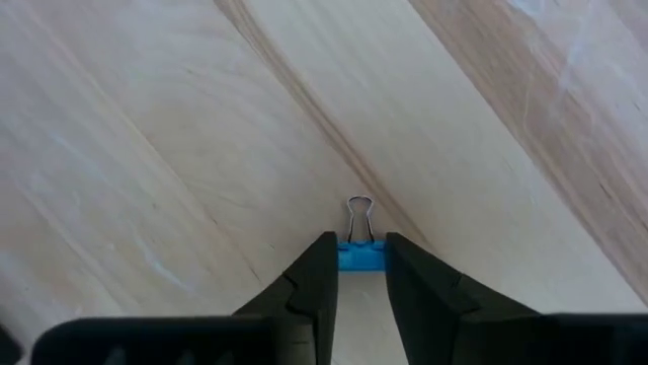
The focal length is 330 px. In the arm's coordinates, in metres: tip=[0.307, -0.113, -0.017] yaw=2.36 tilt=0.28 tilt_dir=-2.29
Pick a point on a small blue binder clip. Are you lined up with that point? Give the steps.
Small blue binder clip: at (361, 257)
Spot straight below the gripper: (356, 242)
Error right in the image: about 0.001 m
Error up in the image: about -0.001 m
Image right, in the arm's axes = (cos(yaw), sin(yaw)) = (cos(2.36), sin(2.36)) = (-0.710, 0.704)
Image up, in the arm's axes = (-sin(yaw), cos(yaw)) = (-0.704, -0.710)
Move = error right * image right + error up * image up = 0.001 * (-0.710, 0.704) + (-0.001) * (-0.704, -0.710) = (0.000, 0.001) m
Target = tip + move = (0.307, -0.113) + (0.000, 0.001) = (0.307, -0.112) m
Distance to move = sqrt(0.000^2 + 0.001^2) = 0.001 m
Lined up (within 0.02 m)? 0.001 < 0.02, so yes
